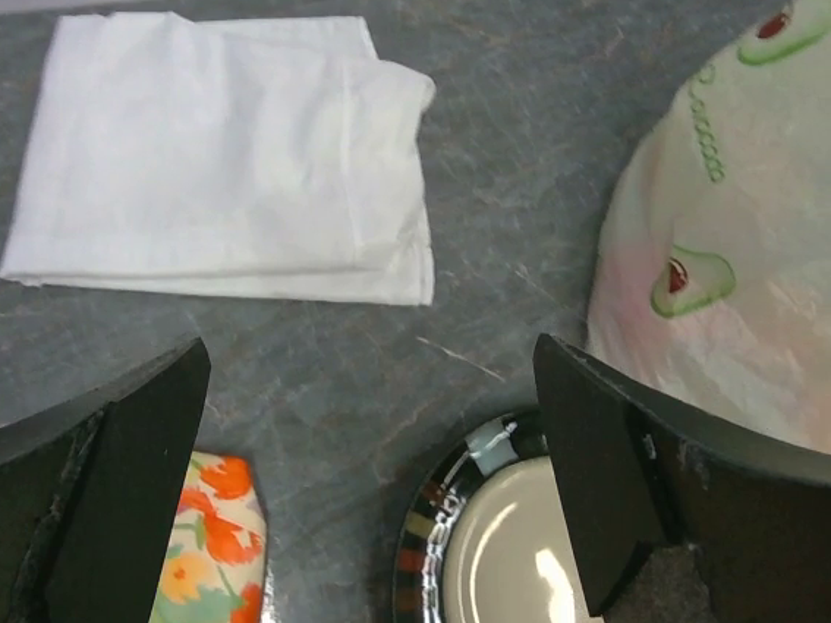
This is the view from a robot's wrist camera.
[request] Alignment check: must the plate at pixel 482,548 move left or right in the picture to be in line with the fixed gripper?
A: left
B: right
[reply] A
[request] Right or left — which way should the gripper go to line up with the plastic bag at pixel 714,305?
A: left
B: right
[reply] B
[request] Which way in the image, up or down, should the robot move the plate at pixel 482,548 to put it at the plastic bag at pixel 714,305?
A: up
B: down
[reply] A
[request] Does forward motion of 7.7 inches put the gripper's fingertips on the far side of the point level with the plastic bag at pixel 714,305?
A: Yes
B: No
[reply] A
